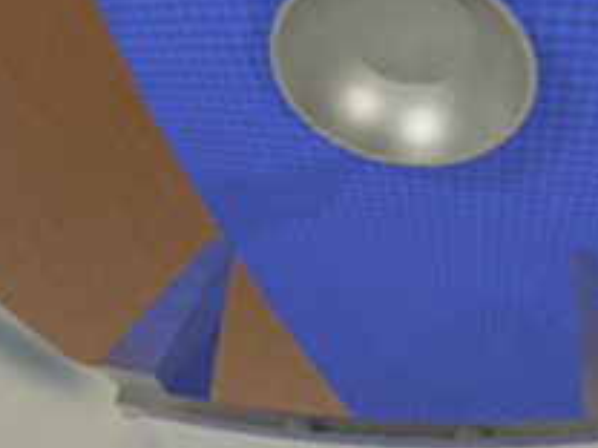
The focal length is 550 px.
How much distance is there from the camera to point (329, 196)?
0.359 meters

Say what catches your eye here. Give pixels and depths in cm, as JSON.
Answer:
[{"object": "bowl", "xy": [403, 61], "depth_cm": 24.2}]

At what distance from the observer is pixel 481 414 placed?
72.9 centimetres

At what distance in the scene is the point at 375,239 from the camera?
0.389 m

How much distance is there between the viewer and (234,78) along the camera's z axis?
0.960 feet

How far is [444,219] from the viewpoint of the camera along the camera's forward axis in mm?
345
